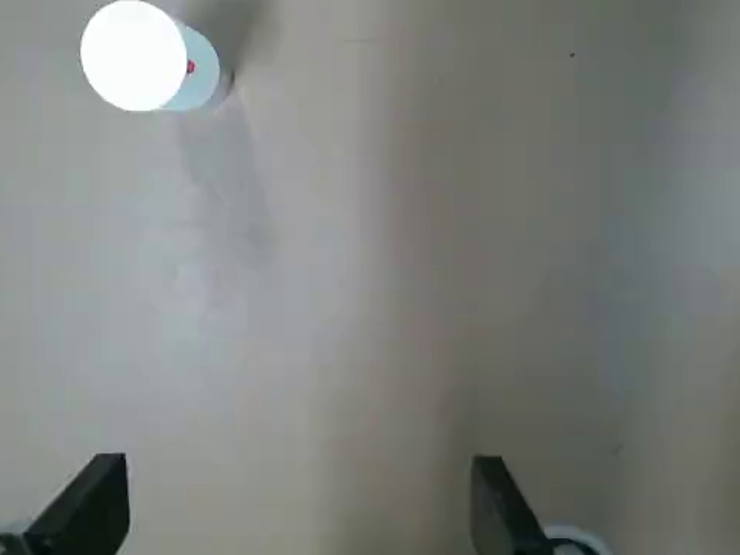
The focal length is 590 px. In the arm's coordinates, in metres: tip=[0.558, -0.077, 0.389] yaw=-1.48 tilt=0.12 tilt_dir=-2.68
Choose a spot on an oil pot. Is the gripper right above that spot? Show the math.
Oil pot: pixel (137, 53)
Where the gripper would land: (313, 226)
Error right in the image ~ -0.095 m
Error up in the image ~ 0.129 m
Image right, in the arm's axes = (cos(yaw), sin(yaw)) = (cos(-1.48), sin(-1.48)) = (0.091, -0.996)
Image up, in the arm's axes = (-sin(yaw), cos(yaw)) = (0.996, 0.091)
Move = error right * image right + error up * image up = -0.095 * (0.091, -0.996) + 0.129 * (0.996, 0.091) = (0.120, 0.106) m
New position = tip + move = (0.558, -0.077) + (0.120, 0.106) = (0.678, 0.029) m
Distance to move = sqrt(0.120**2 + 0.106**2) = 0.160 m
Lined up (within 0.02 m)? 0.160 >= 0.02, so no
